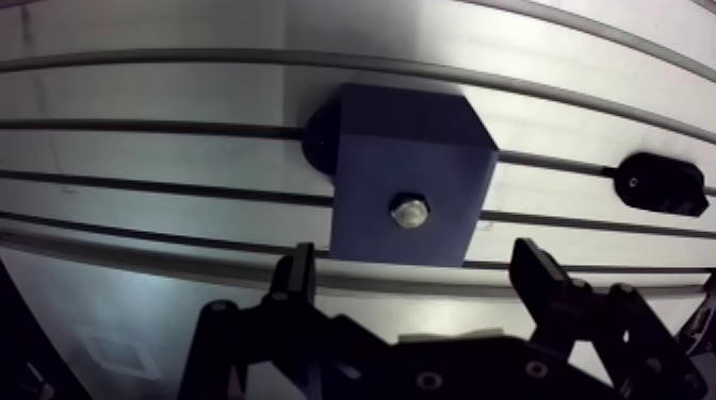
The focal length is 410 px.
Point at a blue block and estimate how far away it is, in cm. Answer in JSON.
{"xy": [410, 186], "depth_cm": 19.0}
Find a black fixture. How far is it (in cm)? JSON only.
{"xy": [661, 183], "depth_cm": 24.2}
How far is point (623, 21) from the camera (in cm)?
19.4
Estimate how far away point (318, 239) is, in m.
0.304
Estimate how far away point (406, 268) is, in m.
0.321
